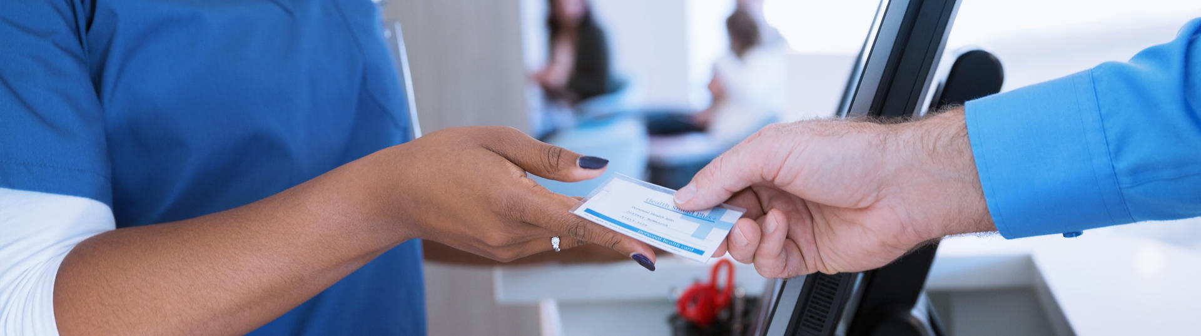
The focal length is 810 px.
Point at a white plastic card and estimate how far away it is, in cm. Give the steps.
Position in the image: (657, 218)
Edges: (584, 198), (727, 234)
Apparent span = sqrt((727 - 584)^2 + (234 - 198)^2) = 147 px
Real span ≈ 8.0 cm
Depth = focal length * real span / apparent span = 810 * 8.0 / 147 = 44.1 cm
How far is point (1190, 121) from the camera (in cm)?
36.8
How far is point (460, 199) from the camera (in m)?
0.41
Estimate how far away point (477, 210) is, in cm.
41.5
